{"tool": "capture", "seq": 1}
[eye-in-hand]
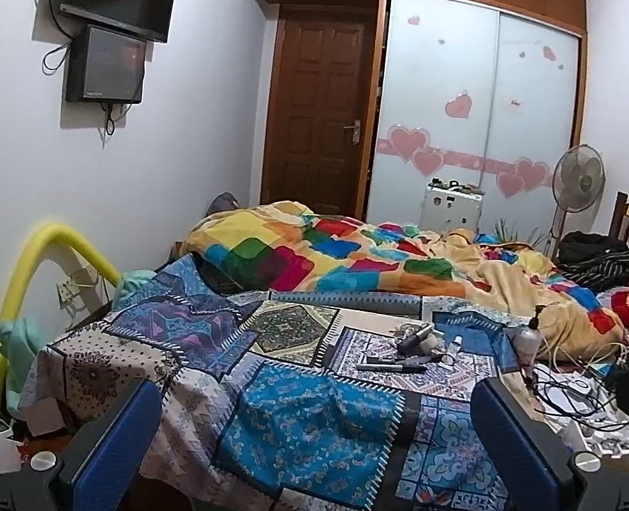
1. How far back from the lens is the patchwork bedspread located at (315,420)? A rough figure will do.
About 0.5 m.
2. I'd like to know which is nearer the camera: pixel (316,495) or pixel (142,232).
Pixel (316,495).
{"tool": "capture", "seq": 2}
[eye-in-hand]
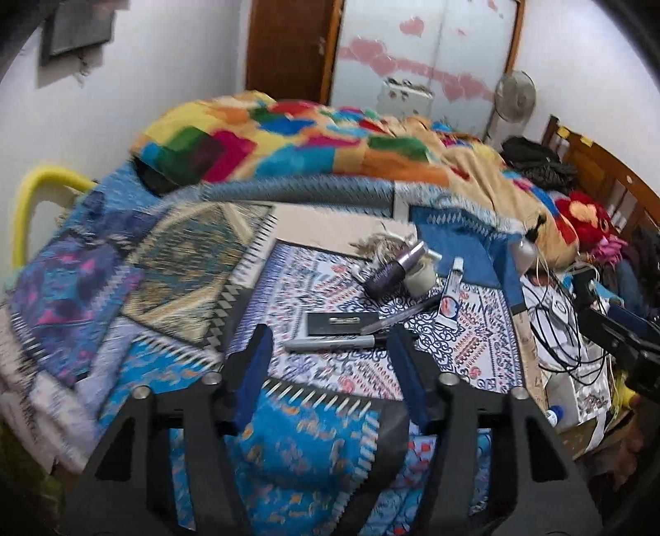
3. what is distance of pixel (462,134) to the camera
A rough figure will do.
About 1.0 m.
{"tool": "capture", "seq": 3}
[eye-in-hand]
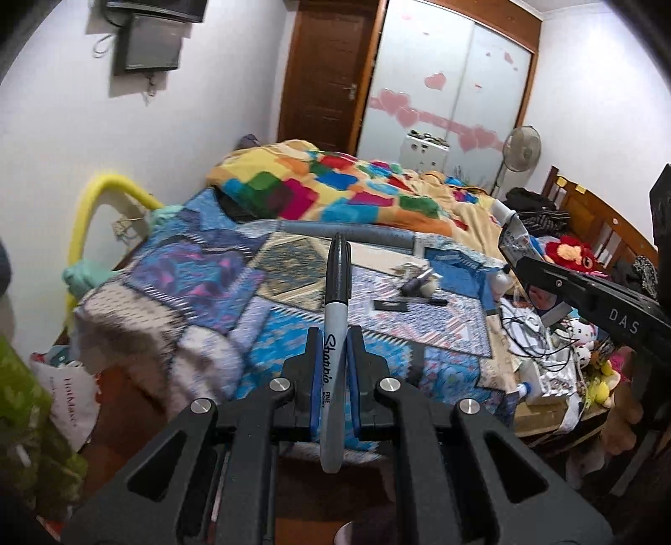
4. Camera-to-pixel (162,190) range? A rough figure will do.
About 1.2 m.
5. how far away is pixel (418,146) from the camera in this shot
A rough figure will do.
About 1.7 m.
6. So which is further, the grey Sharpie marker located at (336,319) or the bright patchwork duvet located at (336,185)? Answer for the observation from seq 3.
The bright patchwork duvet.
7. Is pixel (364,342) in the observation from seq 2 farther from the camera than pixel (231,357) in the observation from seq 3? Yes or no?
No.
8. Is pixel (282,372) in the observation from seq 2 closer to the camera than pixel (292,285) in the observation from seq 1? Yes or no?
Yes.
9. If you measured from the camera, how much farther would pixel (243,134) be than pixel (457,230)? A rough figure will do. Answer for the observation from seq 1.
About 1.3 m.
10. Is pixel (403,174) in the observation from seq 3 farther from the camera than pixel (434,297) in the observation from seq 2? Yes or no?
Yes.
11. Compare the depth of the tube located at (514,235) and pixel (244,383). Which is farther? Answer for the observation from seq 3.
Pixel (244,383).
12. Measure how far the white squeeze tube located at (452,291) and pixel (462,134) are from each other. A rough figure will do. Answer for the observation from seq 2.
About 1.1 m.
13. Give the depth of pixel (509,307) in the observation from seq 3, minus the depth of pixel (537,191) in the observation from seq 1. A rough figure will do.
-1.7 m.
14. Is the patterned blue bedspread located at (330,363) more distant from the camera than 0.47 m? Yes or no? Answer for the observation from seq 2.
No.
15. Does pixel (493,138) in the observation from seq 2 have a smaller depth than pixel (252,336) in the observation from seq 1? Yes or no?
No.
